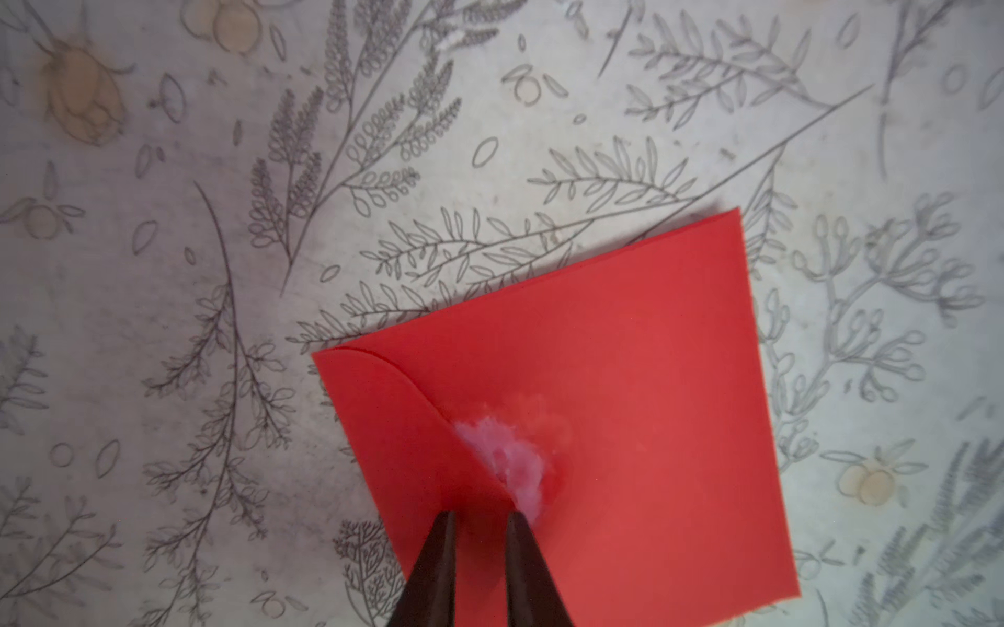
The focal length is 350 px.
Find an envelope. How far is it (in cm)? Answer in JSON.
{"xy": [624, 379], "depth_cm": 8.9}
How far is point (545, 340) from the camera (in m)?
0.09
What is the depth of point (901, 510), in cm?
10.1
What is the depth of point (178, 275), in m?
0.08
